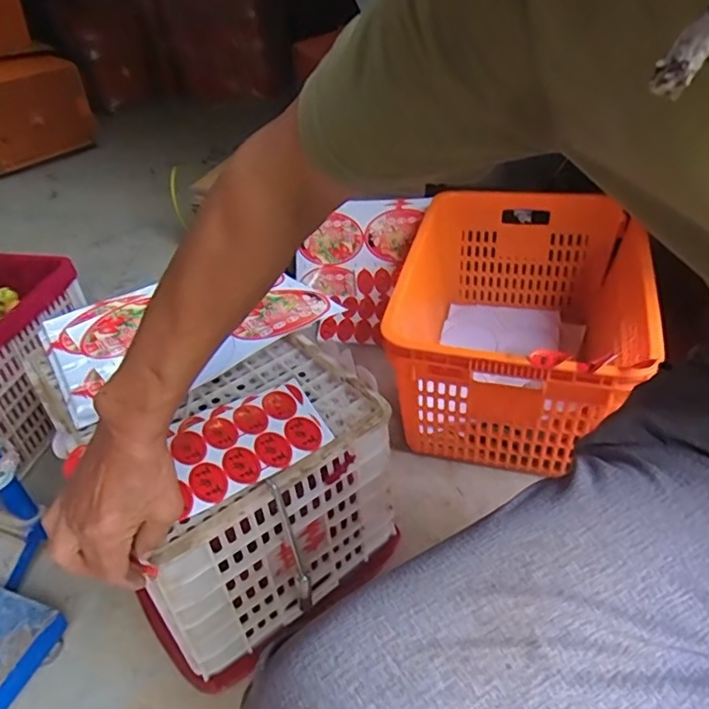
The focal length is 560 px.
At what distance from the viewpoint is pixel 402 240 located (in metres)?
1.278

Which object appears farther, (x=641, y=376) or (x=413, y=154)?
(x=641, y=376)

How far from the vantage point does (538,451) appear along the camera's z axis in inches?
34.74

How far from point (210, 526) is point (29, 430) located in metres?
0.628

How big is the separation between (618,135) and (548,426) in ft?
2.151

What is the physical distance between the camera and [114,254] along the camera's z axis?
1.584 metres

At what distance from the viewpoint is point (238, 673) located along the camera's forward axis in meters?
0.707

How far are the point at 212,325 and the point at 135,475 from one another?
0.142 meters

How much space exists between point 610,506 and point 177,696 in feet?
2.130

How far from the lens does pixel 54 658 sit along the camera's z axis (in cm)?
74.1

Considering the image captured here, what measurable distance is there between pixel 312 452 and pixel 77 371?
34.4 cm

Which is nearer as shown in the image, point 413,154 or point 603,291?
point 413,154

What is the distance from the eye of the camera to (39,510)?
2.603 ft

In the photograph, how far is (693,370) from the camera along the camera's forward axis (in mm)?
427

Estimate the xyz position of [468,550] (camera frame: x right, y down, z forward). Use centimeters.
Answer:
(5.8, 10.0, 28.3)

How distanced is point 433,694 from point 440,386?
2.063 ft

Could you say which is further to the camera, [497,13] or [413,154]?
[413,154]

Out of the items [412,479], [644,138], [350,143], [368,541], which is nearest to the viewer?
[644,138]

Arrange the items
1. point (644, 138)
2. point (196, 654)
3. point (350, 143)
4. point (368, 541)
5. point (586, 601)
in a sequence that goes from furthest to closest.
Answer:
point (368, 541) > point (196, 654) > point (350, 143) > point (586, 601) > point (644, 138)

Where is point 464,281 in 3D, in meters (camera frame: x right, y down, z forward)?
(0.256, -0.171, 1.300)

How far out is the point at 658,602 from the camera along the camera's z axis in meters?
0.281

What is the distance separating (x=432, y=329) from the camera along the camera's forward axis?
1.321 m

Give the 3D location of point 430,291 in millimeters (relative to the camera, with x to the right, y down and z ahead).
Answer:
(176, -147, 1296)
